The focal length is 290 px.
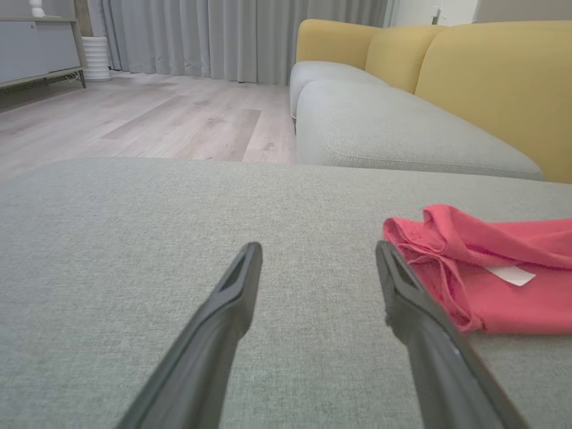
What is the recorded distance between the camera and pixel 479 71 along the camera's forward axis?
3.200 ft

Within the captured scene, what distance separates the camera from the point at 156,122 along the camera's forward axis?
182.9cm

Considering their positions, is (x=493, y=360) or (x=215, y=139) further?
(x=215, y=139)

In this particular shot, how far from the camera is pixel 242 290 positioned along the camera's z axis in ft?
0.27

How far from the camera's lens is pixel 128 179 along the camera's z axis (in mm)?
358

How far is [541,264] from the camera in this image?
21.7 cm

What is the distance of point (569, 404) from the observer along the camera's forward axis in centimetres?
14.0

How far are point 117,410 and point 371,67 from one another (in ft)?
8.59

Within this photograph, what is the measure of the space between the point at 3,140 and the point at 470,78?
205.0cm

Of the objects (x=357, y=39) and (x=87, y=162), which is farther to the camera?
(x=357, y=39)

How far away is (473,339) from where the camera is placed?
0.18m

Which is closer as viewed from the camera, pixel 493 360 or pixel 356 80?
pixel 493 360

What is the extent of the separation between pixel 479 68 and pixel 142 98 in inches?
88.36

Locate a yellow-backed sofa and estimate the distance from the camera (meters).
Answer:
[562, 90], 0.644 meters

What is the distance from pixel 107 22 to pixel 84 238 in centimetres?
389.7

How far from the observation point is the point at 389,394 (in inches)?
5.84

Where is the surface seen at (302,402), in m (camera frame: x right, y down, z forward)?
(0.009, 0.098, 0.146)

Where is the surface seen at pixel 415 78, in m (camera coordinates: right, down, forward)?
(0.702, -0.738, 1.540)
